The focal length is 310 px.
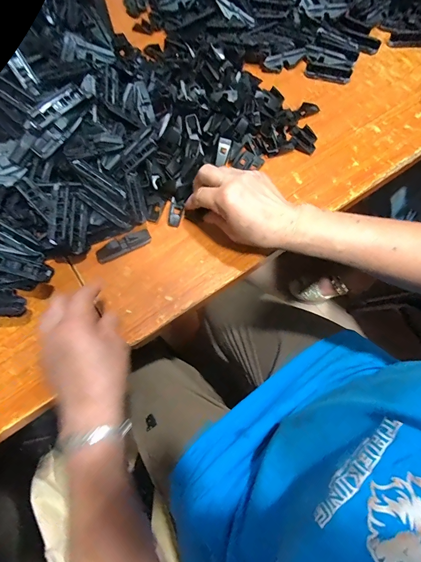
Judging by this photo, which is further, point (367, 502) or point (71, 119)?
point (71, 119)

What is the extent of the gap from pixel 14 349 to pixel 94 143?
277 millimetres

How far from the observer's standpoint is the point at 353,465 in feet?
0.767

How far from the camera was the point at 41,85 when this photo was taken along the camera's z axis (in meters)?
0.396

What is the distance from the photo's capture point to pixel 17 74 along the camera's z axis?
38.1cm

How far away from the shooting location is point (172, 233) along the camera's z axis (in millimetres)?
434

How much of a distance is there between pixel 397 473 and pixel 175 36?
67.7cm

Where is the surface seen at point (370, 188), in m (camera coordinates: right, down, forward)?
(0.230, -0.133, 0.451)

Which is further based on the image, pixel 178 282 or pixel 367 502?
pixel 178 282

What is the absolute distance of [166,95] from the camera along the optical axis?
0.471m

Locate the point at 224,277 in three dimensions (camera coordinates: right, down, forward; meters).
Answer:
(0.019, -0.004, 0.410)

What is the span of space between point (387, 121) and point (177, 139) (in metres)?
0.330

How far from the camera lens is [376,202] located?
1.992ft

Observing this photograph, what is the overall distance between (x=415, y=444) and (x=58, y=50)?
0.588 m

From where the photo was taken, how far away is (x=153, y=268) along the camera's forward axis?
41.8 cm

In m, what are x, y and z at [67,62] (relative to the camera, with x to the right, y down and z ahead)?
(-0.192, -0.292, 0.418)

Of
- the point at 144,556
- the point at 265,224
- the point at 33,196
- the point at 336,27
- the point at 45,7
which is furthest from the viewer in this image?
the point at 336,27

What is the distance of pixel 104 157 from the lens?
0.410m

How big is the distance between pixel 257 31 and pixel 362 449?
625 mm

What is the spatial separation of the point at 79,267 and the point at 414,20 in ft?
2.286

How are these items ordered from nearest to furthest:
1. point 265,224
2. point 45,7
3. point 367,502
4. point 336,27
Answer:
point 367,502 → point 265,224 → point 45,7 → point 336,27

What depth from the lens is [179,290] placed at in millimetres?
406

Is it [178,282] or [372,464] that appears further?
[178,282]
